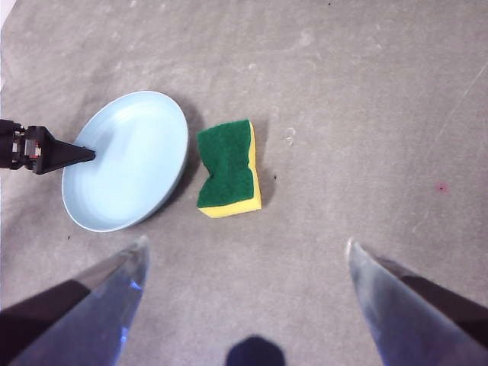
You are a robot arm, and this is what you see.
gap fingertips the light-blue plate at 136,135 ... 0.393 m
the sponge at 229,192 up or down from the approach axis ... down
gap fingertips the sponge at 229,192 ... 0.220 m
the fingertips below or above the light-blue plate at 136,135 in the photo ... below
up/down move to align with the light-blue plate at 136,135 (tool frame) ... 0.041 m down
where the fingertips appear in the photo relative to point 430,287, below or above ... above
